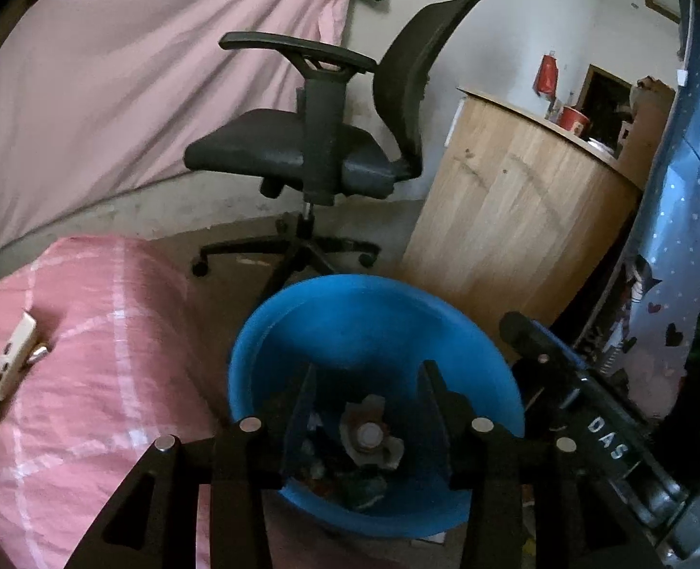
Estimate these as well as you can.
### Camera distance of the spot at pixel [402, 202], in cm?
160.3 cm.

### How far away from the viewer does the spot at pixel [174, 89] sit, in cm?
It's 61.6 cm away.

### the depth at the spot at pixel [367, 429], in cm?
Looks like 40.4 cm.

### Between the spot at pixel [468, 53] and the spot at pixel [511, 212], which is at greater depth?
That would be the spot at pixel [468, 53].

